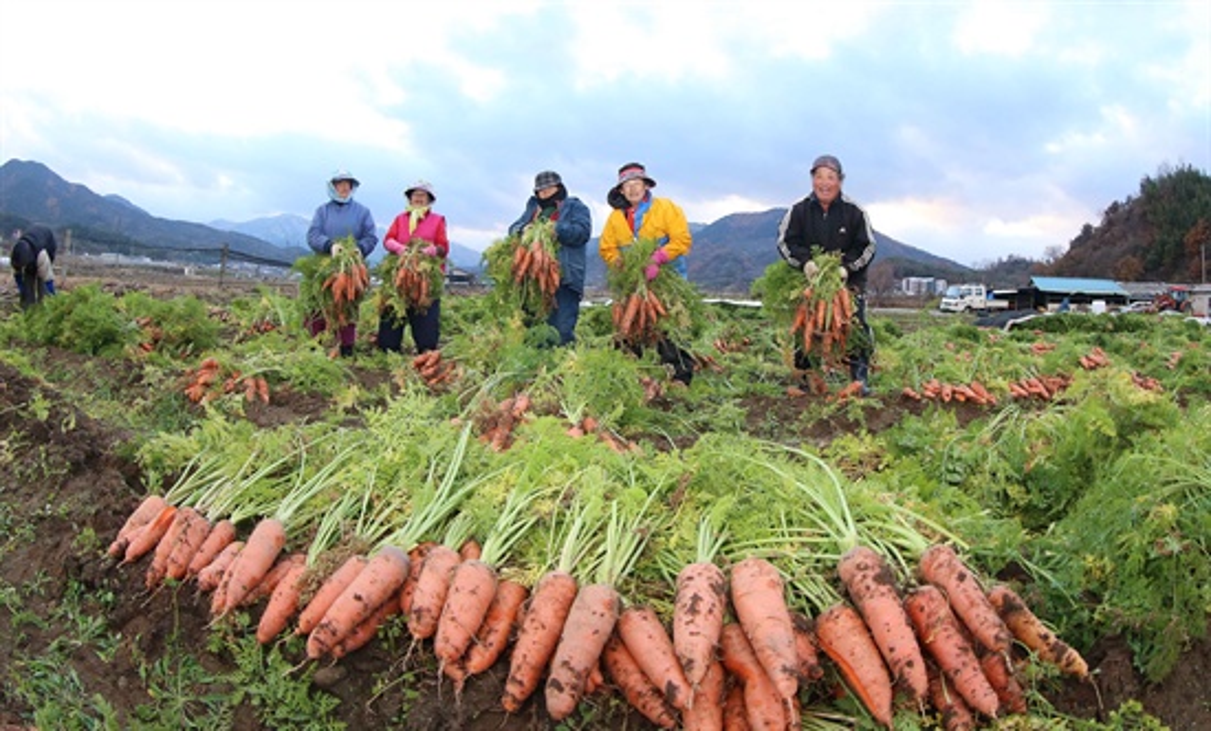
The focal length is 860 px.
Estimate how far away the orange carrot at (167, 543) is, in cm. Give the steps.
Endpoints: (188, 507), (147, 588)
Real size ≈ 37.6 cm
Size in the image = √((188 - 147)² + (588 - 507)²) = 91 px
Depth = focal length · real size / size in the image = 860 · 37.6 / 91 = 355.3 cm
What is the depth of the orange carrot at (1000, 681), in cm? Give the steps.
Endpoints: (986, 650), (1021, 713)
Real size ≈ 22.1 cm
Size in the image = √((1021 - 986)² + (713 - 650)²) = 72 px
Depth = focal length · real size / size in the image = 860 · 22.1 / 72 = 264.0 cm
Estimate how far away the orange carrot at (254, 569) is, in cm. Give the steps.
Endpoints: (280, 521), (215, 620)
Real size ≈ 45.6 cm
Size in the image = √((280 - 215)² + (620 - 521)²) = 118 px
Depth = focal length · real size / size in the image = 860 · 45.6 / 118 = 332.3 cm
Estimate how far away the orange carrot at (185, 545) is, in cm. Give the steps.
Endpoints: (202, 515), (172, 579)
Real size ≈ 29.2 cm
Size in the image = √((202 - 172)² + (579 - 515)²) = 71 px
Depth = focal length · real size / size in the image = 860 · 29.2 / 71 = 353.7 cm
